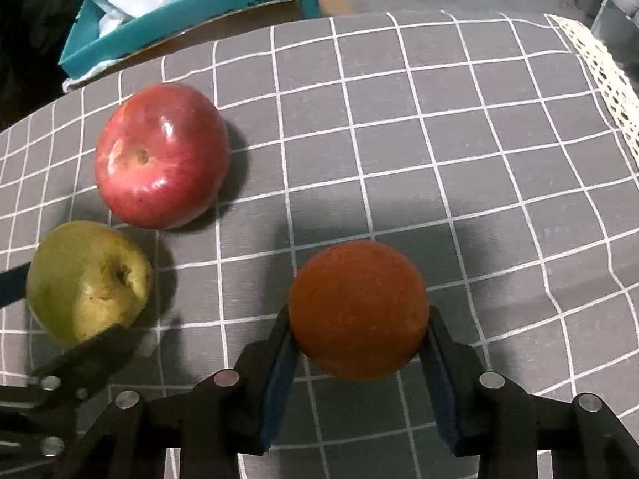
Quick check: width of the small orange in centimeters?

Close to 4.1 cm.

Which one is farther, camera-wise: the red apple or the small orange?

The red apple, it's more distant.

